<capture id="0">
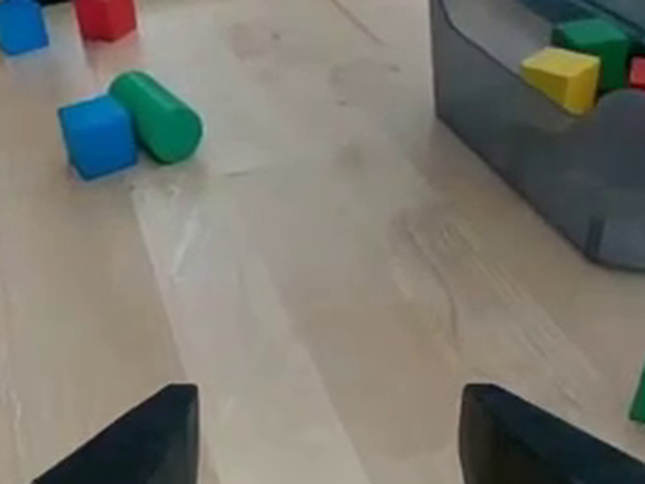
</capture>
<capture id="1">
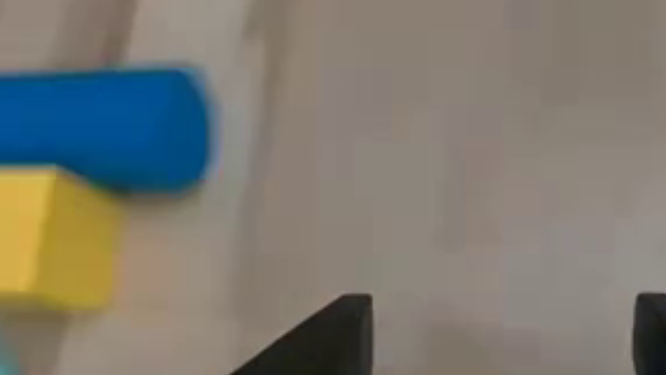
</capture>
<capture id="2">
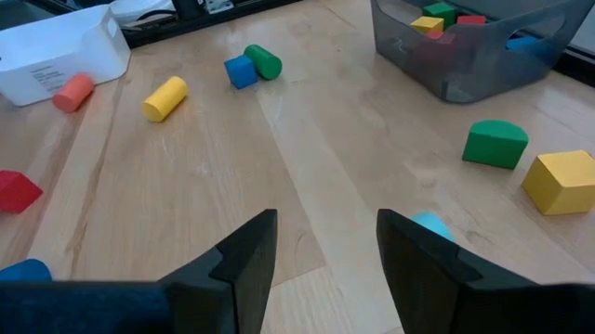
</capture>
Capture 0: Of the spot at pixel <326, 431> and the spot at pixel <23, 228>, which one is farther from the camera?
The spot at pixel <23, 228>
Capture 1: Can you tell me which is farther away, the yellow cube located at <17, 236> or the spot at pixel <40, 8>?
The spot at pixel <40, 8>
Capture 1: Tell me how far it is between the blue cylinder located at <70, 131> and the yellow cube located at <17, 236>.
About 1.1 in
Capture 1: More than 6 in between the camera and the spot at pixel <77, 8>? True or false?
True
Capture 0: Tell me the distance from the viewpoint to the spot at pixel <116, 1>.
About 21.7 in
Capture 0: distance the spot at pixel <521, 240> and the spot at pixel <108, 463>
About 11.9 in
